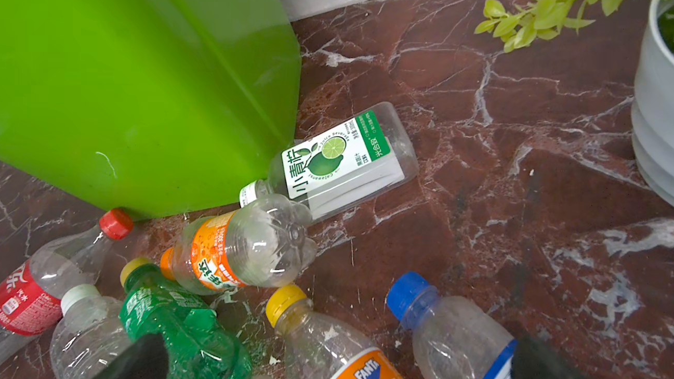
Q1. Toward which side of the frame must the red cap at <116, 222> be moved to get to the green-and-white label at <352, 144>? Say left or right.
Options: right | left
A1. right

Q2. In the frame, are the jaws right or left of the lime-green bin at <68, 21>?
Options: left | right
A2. right

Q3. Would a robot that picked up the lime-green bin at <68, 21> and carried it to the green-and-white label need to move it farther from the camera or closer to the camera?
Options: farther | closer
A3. farther

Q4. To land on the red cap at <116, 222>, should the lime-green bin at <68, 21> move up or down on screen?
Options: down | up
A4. down

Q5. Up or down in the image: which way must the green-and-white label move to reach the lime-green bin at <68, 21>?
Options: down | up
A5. up

